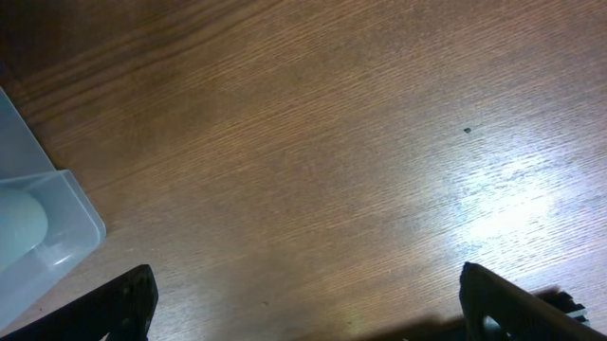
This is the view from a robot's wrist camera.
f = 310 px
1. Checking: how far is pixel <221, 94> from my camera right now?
About 24.8 centimeters.
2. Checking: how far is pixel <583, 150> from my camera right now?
About 24.3 centimeters.
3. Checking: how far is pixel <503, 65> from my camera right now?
About 23.1 centimeters.
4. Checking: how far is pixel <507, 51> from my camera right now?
About 22.9 centimeters.
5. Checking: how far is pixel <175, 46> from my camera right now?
About 24.1 centimeters.
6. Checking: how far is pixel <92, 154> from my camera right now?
About 26.6 centimeters.
